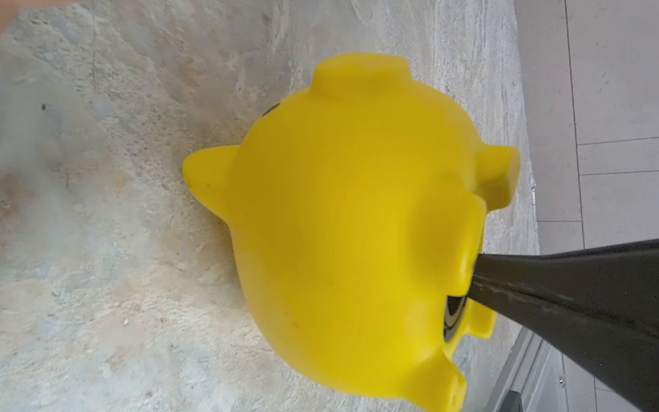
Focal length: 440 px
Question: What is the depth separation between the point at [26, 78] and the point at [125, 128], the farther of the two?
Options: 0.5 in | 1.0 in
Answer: 1.0 in

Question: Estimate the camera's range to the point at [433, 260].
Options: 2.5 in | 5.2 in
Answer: 5.2 in

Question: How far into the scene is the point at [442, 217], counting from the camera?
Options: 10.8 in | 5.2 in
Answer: 5.2 in

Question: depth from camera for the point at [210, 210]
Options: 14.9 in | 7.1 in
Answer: 7.1 in

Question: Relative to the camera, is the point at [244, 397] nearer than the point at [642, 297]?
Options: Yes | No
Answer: No

